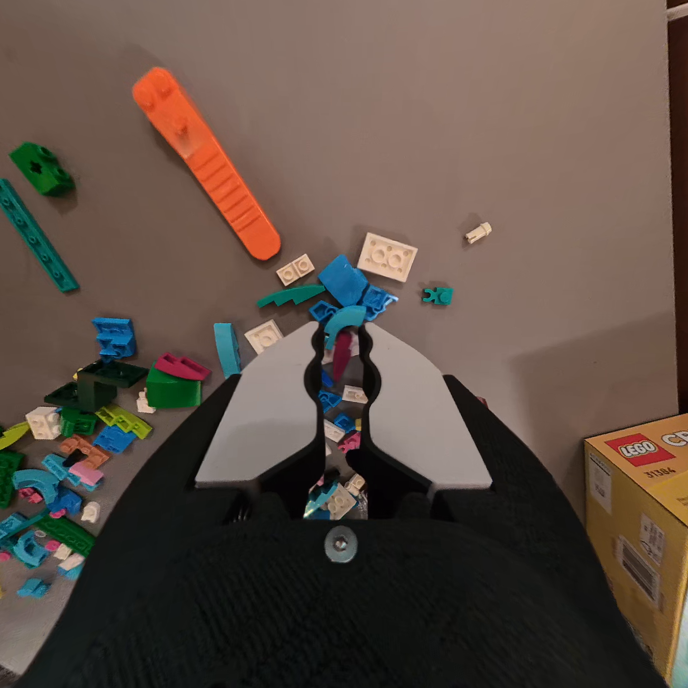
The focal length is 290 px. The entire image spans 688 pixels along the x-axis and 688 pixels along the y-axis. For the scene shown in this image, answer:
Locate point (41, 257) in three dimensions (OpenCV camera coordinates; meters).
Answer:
(-0.139, -0.040, 0.132)

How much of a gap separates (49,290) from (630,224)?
0.276 metres

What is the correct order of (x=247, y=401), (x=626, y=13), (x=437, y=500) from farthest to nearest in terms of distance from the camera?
(x=626, y=13), (x=247, y=401), (x=437, y=500)

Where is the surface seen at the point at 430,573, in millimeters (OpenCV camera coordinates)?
(14, 37, 46)

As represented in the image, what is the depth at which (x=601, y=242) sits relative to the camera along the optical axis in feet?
0.444

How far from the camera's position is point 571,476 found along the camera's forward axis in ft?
0.625

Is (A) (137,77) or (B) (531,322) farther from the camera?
(B) (531,322)

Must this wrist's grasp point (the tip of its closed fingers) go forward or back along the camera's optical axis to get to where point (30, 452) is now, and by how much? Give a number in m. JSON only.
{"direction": "forward", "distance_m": 0.031}

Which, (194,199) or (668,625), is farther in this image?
(668,625)

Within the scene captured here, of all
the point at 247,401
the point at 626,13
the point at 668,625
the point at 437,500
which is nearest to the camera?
the point at 437,500

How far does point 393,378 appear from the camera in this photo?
0.305 feet

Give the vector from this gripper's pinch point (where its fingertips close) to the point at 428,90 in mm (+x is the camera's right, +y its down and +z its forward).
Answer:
(34, -91, -31)

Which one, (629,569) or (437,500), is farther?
(629,569)

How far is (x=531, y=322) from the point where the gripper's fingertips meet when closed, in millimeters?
98

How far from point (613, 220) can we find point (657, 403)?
0.116 m

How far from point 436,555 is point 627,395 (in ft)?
0.624

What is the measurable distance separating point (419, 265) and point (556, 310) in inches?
2.98

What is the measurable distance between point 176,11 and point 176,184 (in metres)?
0.056

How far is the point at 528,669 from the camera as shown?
0.038 meters

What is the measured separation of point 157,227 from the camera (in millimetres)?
131

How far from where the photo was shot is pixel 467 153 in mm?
121

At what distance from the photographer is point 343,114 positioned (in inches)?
4.57

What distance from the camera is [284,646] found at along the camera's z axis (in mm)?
39

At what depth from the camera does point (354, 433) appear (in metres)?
0.171

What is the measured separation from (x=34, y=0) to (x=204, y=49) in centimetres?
5.9

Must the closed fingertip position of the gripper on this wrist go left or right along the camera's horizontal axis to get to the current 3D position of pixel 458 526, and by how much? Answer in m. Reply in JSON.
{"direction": "right", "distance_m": 0.021}

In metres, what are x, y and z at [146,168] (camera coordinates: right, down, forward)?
(-0.083, -0.074, 0.122)
